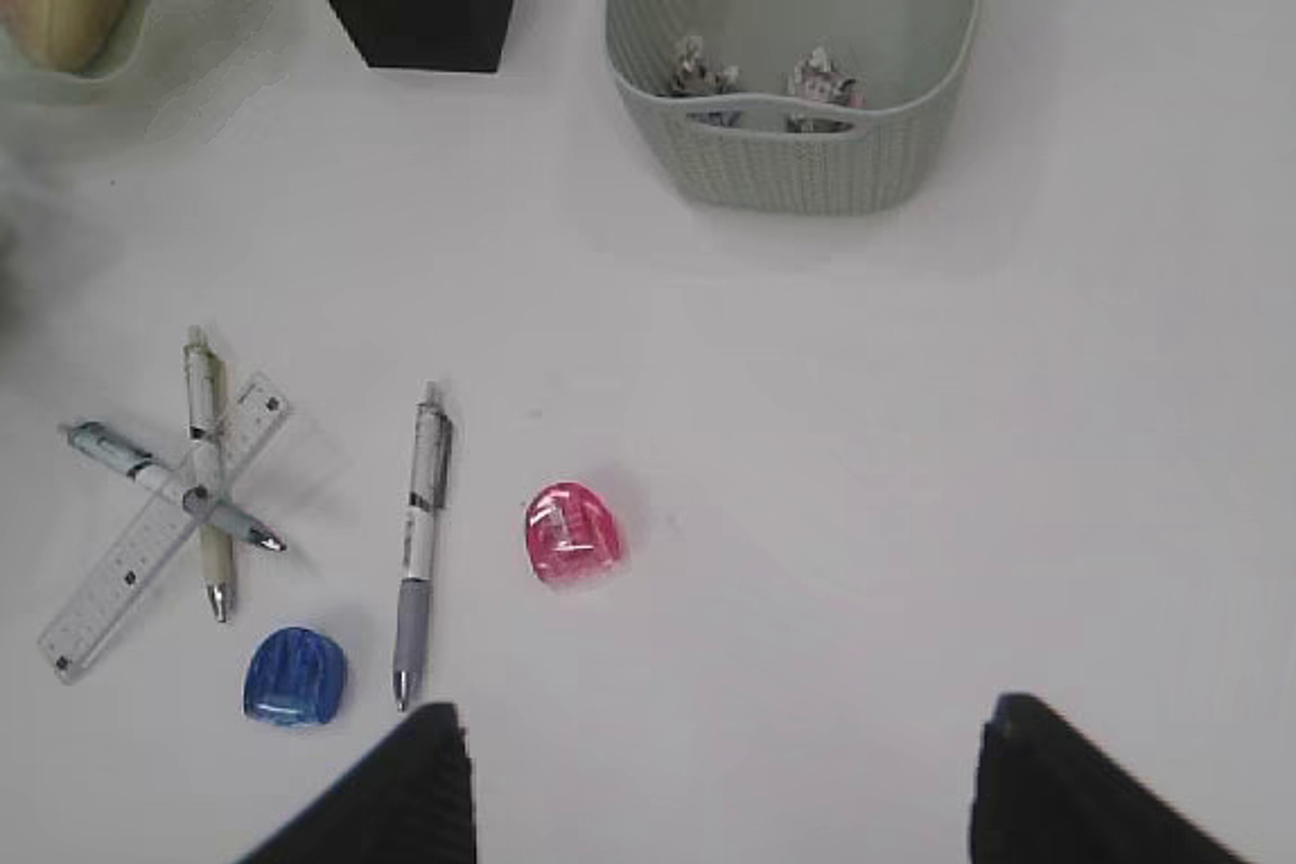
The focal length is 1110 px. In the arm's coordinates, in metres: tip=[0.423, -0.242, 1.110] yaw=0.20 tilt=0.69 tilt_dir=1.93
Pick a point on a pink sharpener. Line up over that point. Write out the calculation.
Pink sharpener: at (570, 535)
Where the gripper would land: (807, 768)
Gap right in the image ≈ -0.098 m
Gap up in the image ≈ 0.096 m
Image right, in the arm's axes = (cos(yaw), sin(yaw)) = (cos(0.20), sin(0.20)) = (0.980, 0.199)
Image up, in the arm's axes = (-sin(yaw), cos(yaw)) = (-0.199, 0.980)
Move = gap right * image right + gap up * image up = -0.098 * (0.980, 0.199) + 0.096 * (-0.199, 0.980) = (-0.115, 0.075) m
New position = tip + move = (0.423, -0.242) + (-0.115, 0.075) = (0.308, -0.167) m
Distance to move = sqrt((-0.115)^2 + 0.075^2) = 0.137 m
Lined up to begin with (within 0.02 m)? 0.137 >= 0.02, so no
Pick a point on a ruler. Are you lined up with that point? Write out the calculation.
Ruler: at (159, 531)
Where the gripper would land: (807, 768)
Gap right in the image ≈ -0.283 m
Gap up in the image ≈ 0.105 m
Image right, in the arm's axes = (cos(yaw), sin(yaw)) = (cos(0.20), sin(0.20)) = (0.980, 0.199)
Image up, in the arm's axes = (-sin(yaw), cos(yaw)) = (-0.199, 0.980)
Move = gap right * image right + gap up * image up = -0.283 * (0.980, 0.199) + 0.105 * (-0.199, 0.980) = (-0.298, 0.047) m
New position = tip + move = (0.423, -0.242) + (-0.298, 0.047) = (0.125, -0.195) m
Distance to move = sqrt((-0.298)^2 + 0.047^2) = 0.302 m
Lined up (within 0.02 m)? 0.302 >= 0.02, so no
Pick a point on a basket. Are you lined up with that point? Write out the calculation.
Basket: at (791, 140)
Where the gripper would land: (807, 768)
Gap right in the image ≈ 0.002 m
Gap up in the image ≈ 0.246 m
Image right, in the arm's axes = (cos(yaw), sin(yaw)) = (cos(0.20), sin(0.20)) = (0.980, 0.199)
Image up, in the arm's axes = (-sin(yaw), cos(yaw)) = (-0.199, 0.980)
Move = gap right * image right + gap up * image up = 0.002 * (0.980, 0.199) + 0.246 * (-0.199, 0.980) = (-0.047, 0.241) m
New position = tip + move = (0.423, -0.242) + (-0.047, 0.241) = (0.376, -0.001) m
Distance to move = sqrt((-0.047)^2 + 0.241^2) = 0.246 m
Lined up (within 0.02 m)? 0.246 >= 0.02, so no
